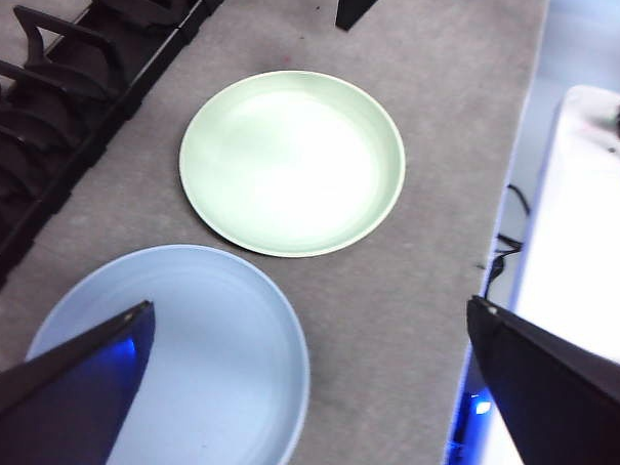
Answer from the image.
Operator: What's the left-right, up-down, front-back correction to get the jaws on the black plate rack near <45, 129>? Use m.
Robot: left by 0.240 m / up by 0.001 m / forward by 0.308 m
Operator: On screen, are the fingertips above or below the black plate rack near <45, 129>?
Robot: below
